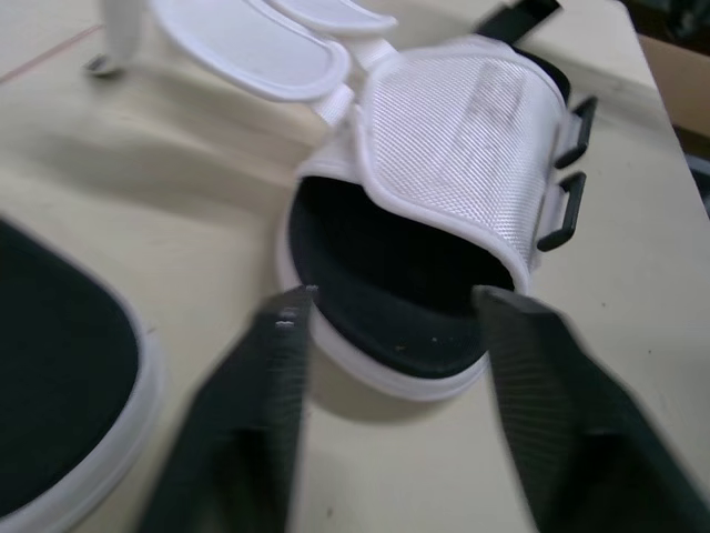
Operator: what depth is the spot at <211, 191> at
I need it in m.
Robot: approx. 0.205 m
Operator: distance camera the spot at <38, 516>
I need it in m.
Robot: approx. 0.109 m
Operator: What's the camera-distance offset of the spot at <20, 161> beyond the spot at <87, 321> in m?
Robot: approx. 0.061 m
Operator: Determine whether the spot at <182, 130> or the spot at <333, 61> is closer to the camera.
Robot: the spot at <333, 61>
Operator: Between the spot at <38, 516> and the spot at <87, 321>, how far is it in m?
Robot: approx. 0.051 m
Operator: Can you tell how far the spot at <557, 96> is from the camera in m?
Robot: approx. 0.197 m
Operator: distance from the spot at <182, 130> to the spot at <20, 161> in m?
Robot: approx. 0.073 m
